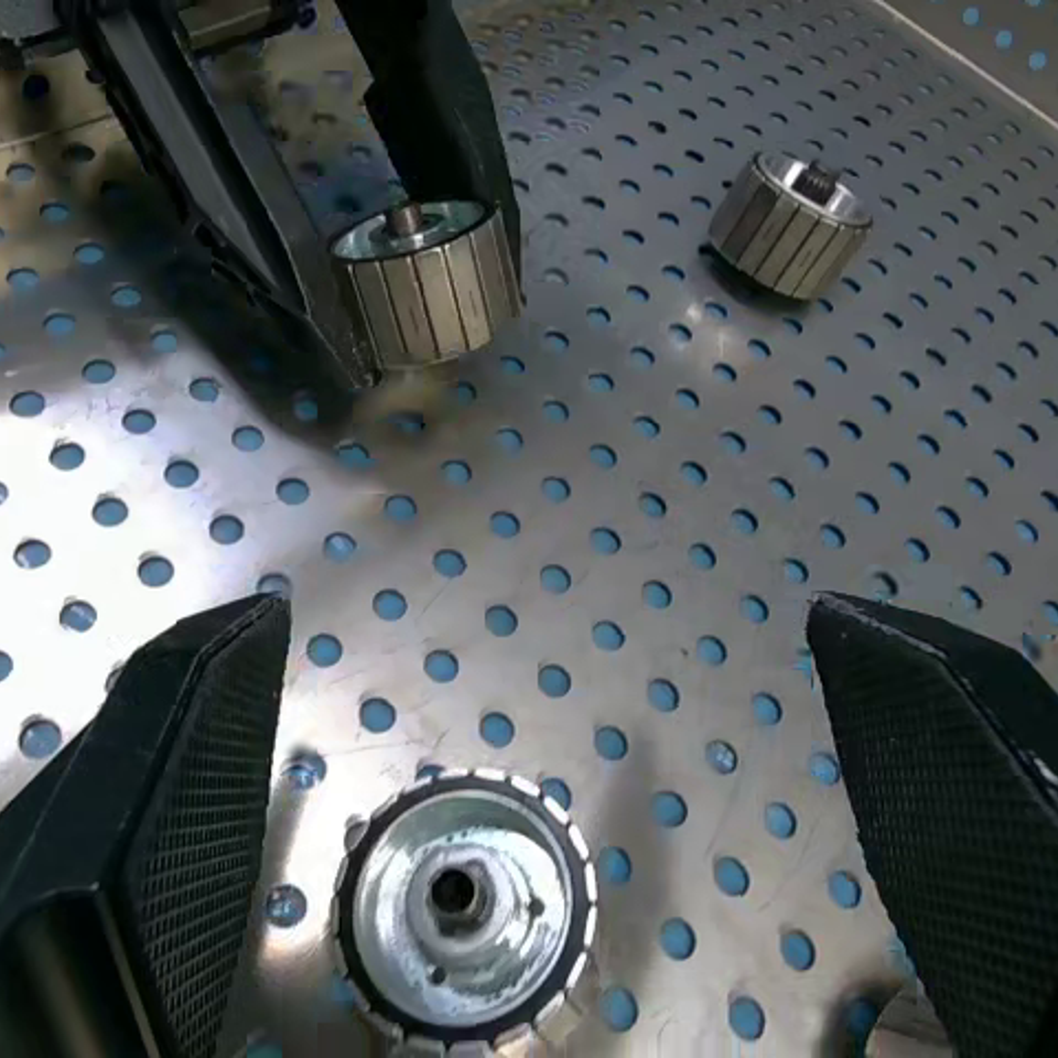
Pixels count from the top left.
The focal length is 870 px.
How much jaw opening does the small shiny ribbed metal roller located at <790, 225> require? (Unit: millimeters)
I'd put it at 33 millimeters.
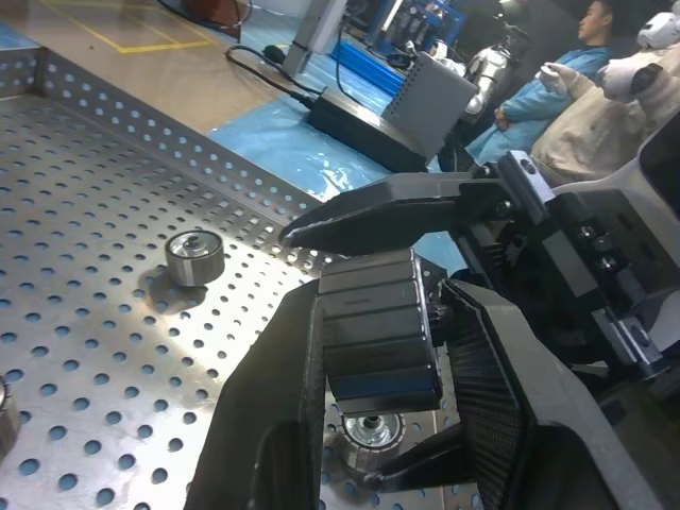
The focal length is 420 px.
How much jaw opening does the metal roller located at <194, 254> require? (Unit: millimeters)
I'd put it at 34 millimeters.
